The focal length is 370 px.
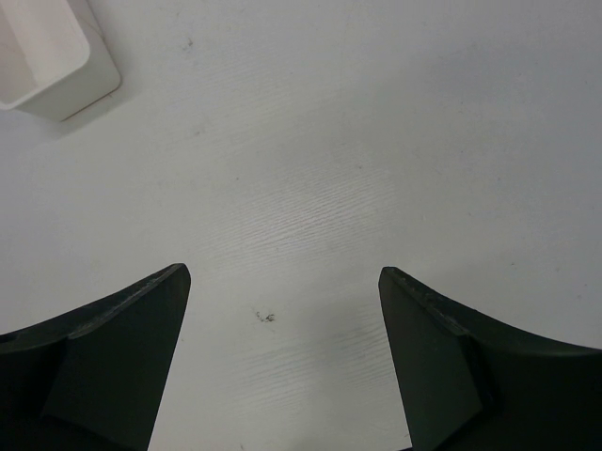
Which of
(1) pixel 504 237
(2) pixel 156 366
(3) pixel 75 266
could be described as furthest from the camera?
(3) pixel 75 266

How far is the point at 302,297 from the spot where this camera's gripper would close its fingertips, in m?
0.179

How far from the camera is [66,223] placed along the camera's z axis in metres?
0.358

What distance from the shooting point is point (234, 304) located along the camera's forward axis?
331 mm

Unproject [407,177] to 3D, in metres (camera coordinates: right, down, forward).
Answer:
(0.095, -0.048, 0.319)

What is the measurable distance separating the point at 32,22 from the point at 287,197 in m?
0.326

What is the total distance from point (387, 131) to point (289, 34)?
13.1cm

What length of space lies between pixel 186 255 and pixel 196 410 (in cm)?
14.0

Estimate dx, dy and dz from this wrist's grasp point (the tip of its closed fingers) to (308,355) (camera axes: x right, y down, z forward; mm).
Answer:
(15, 91, 170)

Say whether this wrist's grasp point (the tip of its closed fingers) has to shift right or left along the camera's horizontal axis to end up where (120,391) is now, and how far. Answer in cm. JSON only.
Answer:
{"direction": "left", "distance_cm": 4.0}

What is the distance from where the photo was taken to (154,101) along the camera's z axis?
35.5 centimetres

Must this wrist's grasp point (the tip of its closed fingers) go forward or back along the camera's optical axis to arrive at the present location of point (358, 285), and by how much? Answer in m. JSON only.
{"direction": "forward", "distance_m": 0.168}

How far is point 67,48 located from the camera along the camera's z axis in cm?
36.9

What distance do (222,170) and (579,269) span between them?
1.034ft

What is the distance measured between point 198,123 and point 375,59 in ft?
0.571

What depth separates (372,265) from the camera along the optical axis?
317 millimetres

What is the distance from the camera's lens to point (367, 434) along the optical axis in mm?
308

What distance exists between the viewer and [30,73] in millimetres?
369

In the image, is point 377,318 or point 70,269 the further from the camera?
point 70,269

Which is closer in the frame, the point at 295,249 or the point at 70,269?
the point at 295,249

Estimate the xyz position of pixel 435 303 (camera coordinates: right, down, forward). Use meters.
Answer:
(0.038, 0.020, 0.101)

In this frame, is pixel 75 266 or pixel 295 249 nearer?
pixel 295 249

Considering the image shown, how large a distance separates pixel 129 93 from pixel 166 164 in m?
0.084

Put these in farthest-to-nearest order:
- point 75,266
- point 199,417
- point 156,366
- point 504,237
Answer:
point 75,266 → point 199,417 → point 504,237 → point 156,366

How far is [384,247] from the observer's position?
317mm

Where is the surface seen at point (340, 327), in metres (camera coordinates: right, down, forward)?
(0.036, 0.083, 0.317)

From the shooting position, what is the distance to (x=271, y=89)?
0.341m
